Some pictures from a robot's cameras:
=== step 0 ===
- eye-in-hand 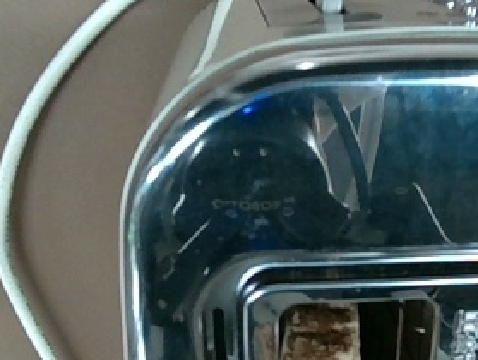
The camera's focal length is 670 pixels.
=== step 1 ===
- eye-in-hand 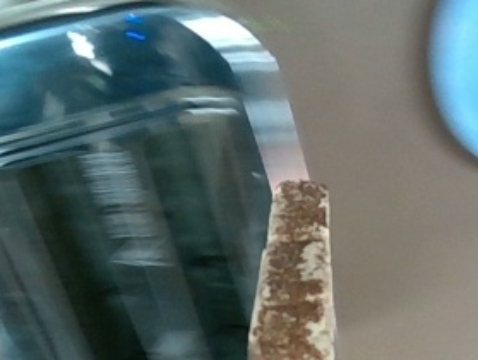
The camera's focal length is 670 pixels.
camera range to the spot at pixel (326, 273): 0.153 metres
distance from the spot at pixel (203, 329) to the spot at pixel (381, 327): 0.268 metres
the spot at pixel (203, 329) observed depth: 0.331 metres
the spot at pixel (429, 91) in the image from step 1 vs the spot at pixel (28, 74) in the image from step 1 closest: the spot at pixel (28, 74) in the image from step 1
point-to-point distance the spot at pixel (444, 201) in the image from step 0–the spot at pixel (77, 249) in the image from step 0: 0.230 metres
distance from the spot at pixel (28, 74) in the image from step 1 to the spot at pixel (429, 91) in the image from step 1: 0.309 metres
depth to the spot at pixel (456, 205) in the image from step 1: 0.526 metres
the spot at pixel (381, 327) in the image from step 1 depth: 0.554 metres
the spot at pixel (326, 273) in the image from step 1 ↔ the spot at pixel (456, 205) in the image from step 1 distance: 0.404 metres
